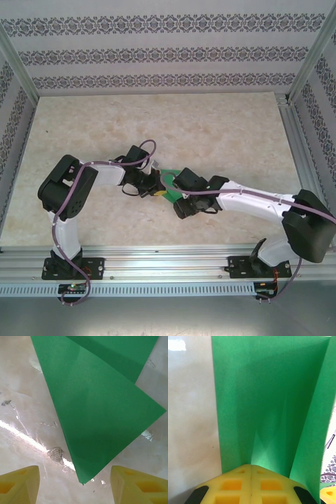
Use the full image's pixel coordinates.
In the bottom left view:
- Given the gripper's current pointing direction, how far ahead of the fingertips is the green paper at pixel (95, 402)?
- Something like 4.5 centimetres.
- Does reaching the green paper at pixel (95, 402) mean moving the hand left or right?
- I'd say right.
